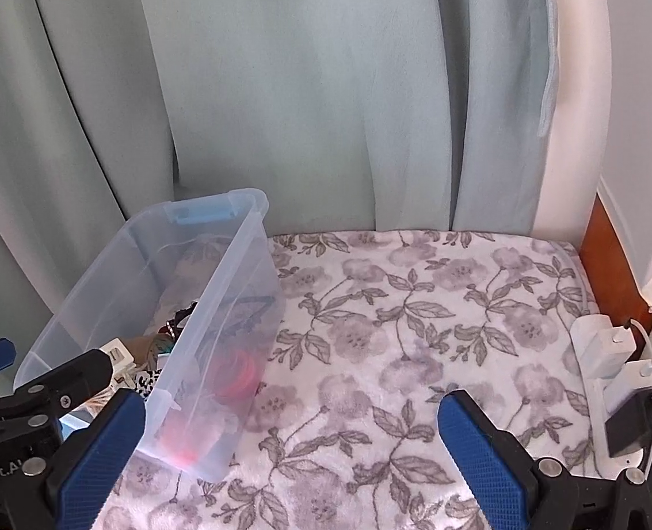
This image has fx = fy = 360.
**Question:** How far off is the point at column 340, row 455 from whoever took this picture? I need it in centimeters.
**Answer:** ~30.6 cm

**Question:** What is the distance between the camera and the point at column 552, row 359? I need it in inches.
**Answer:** ~12.9 in

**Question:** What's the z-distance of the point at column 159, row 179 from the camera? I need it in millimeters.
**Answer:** ~468 mm

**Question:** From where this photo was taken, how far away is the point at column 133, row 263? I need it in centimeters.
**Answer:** ~41.7 cm

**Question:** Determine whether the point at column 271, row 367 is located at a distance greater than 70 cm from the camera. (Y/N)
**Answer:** N

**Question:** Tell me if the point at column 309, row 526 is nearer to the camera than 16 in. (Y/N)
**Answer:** Y

